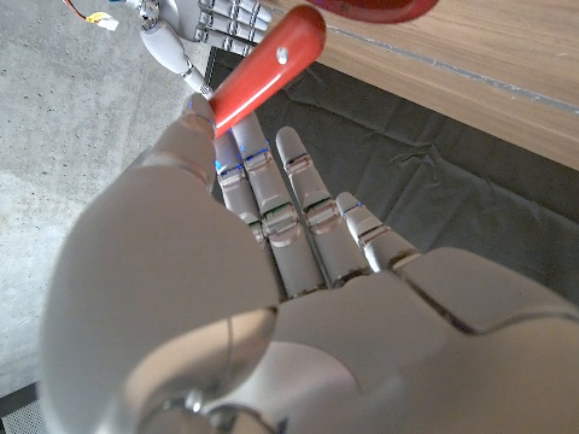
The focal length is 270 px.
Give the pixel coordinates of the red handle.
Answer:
(268,65)

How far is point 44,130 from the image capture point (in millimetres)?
722

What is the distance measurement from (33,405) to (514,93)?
6.042 feet

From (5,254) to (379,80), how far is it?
117.9cm

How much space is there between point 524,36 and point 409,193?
41.8 cm

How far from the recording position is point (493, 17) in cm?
22.2

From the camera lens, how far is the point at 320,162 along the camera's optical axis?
744 mm

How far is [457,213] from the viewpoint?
0.58 metres

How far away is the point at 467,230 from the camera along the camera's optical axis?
57.4 centimetres

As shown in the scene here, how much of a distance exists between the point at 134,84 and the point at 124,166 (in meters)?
0.28

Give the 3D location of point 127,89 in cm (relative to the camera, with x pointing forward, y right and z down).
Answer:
(84.4, -52.6, -37.7)

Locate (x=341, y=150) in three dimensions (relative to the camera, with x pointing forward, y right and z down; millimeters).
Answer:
(709, 133, -158)

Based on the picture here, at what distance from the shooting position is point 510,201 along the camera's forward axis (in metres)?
0.54

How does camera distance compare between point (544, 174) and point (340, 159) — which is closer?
point (544, 174)

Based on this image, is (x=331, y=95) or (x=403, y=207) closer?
(x=403, y=207)

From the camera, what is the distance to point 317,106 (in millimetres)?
739

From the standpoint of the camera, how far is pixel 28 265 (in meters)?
0.87

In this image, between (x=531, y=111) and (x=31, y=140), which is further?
(x=31, y=140)
